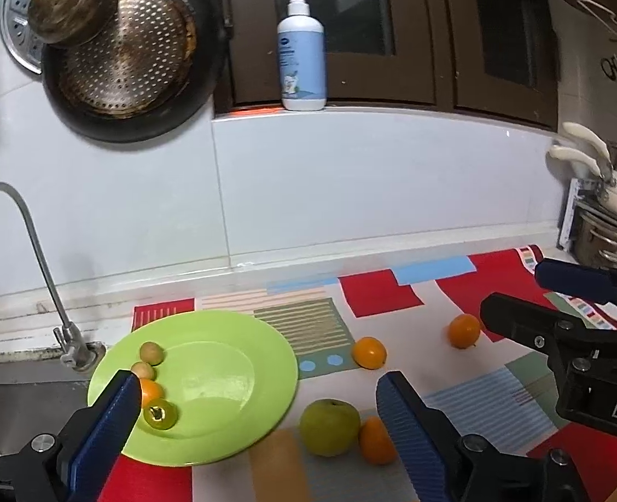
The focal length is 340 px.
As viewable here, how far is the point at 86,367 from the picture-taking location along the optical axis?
0.346 metres

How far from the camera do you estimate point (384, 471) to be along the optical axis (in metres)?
0.227

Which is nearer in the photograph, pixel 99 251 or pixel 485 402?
pixel 485 402

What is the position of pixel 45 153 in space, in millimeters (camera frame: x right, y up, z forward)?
(-332, 139, 324)

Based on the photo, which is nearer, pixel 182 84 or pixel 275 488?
pixel 275 488

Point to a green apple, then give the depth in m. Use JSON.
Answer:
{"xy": [330, 427], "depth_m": 0.229}

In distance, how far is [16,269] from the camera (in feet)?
1.195

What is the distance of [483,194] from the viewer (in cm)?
53.8

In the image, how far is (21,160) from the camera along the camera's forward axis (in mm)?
314

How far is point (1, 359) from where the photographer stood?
328 mm

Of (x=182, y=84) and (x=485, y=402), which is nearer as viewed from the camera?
(x=485, y=402)

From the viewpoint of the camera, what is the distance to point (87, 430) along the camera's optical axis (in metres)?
0.065

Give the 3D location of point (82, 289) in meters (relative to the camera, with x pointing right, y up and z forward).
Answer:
(-0.326, -0.050, 0.408)

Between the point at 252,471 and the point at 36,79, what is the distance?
1.663 feet

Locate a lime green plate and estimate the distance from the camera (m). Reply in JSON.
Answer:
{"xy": [230, 378], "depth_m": 0.321}

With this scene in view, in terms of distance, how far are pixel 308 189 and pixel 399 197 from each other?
0.477ft

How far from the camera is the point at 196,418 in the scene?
0.889 ft

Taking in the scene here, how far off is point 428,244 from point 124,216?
17.90 inches

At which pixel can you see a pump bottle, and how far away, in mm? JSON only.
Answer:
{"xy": [302, 49], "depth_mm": 378}

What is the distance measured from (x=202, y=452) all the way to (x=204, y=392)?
8.0 cm
